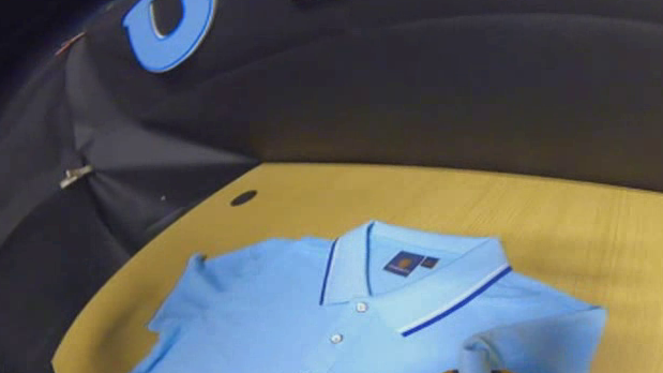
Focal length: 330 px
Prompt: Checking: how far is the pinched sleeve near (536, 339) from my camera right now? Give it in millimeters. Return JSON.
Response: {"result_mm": 152}

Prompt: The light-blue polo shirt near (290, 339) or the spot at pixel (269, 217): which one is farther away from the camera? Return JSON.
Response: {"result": "spot at pixel (269, 217)"}

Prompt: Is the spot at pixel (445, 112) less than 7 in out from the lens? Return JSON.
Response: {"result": false}

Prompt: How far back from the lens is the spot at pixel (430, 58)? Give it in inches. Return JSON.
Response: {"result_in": 11.5}

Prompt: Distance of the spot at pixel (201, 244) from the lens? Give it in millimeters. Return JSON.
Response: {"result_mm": 485}

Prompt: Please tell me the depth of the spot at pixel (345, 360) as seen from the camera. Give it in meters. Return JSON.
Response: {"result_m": 0.211}

